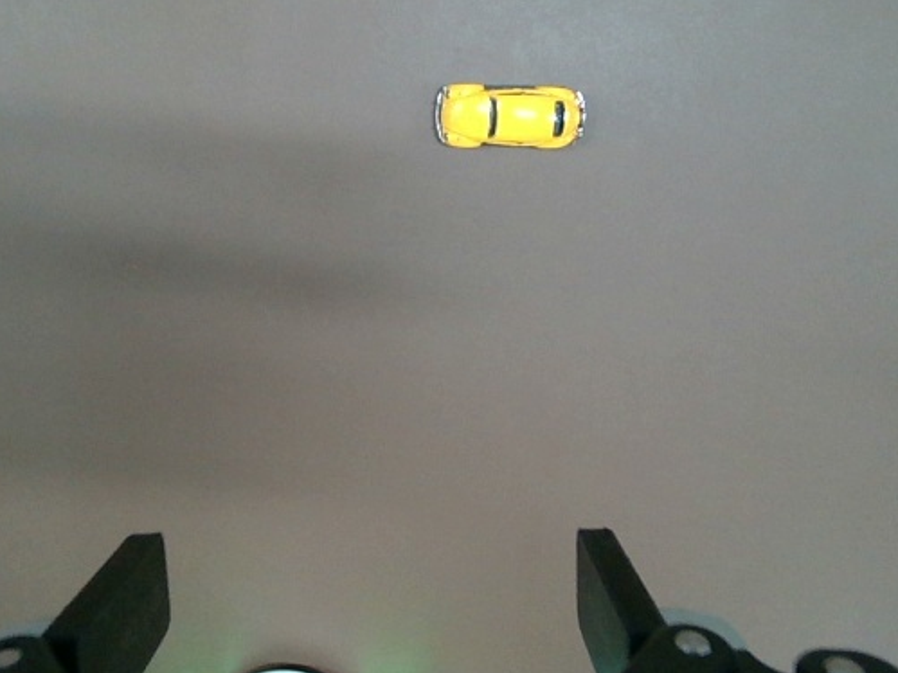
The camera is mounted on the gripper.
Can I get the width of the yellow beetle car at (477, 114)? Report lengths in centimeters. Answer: 4.2 cm
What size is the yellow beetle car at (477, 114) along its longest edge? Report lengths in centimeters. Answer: 11.0 cm
